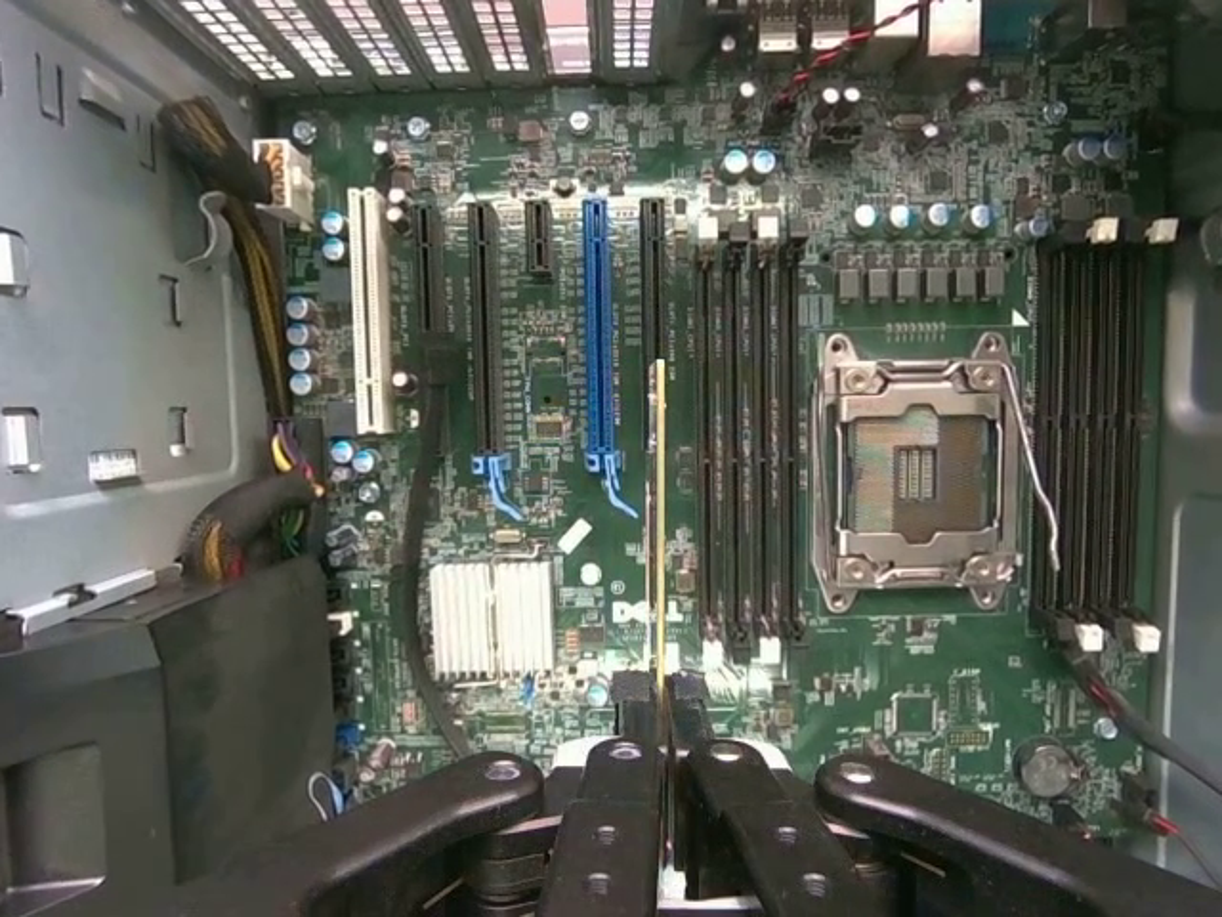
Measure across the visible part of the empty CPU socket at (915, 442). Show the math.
Physical span ≈ 8.4 cm
Endpoints: (915, 361), (917, 588)
Span in the image = sqrt((917 - 915)^2 + (588 - 361)^2) = 227 px
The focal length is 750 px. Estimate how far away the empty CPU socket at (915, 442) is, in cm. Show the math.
Distance = focal length * physical span / span in the image = 750 * 8.4 / 227 = 27.8 cm
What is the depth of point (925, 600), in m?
0.282
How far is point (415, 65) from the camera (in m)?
0.252
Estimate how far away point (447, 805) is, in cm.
9.4
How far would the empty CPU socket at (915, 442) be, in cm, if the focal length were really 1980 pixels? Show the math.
Distance = focal length * physical span / span in the image = 1980 * 8.4 / 227 = 73.3 cm
